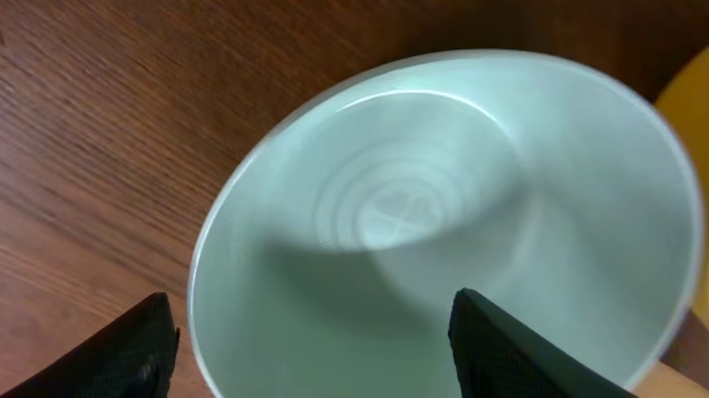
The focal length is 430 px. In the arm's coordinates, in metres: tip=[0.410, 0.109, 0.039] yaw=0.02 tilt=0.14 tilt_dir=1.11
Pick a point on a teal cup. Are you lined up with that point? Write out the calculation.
Teal cup: at (479, 170)
Spot straight below the gripper: (305, 221)
Offset right in the picture: about 0.055 m
Offset up in the picture: about 0.018 m
Picture right, in the arm's axes = (cos(yaw), sin(yaw)) = (cos(0.02), sin(0.02)) = (1.000, 0.020)
Picture up, in the arm's axes = (-sin(yaw), cos(yaw)) = (-0.020, 1.000)
Move = offset right * picture right + offset up * picture up = 0.055 * (1.000, 0.020) + 0.018 * (-0.020, 1.000) = (0.055, 0.019) m
Goal = tip + move = (0.410, 0.109) + (0.055, 0.019) = (0.465, 0.128) m
Length of the move = sqrt(0.055^2 + 0.019^2) = 0.058 m
Lined up (within 0.02 m)? 0.058 >= 0.02, so no
